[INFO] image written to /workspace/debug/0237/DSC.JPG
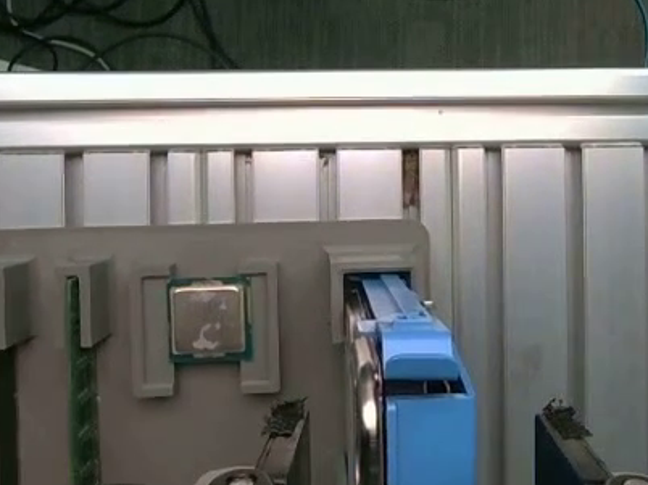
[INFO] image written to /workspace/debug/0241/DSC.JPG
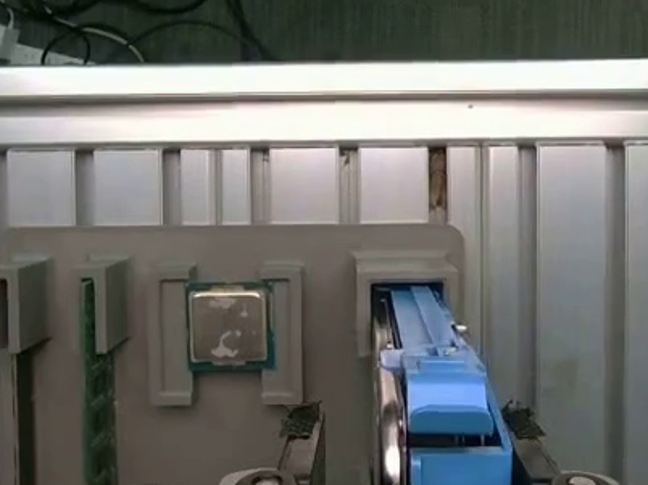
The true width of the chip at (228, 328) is 35 mm.
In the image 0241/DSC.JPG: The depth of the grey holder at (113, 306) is 263 mm.
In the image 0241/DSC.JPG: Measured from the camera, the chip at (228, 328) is 267 mm away.
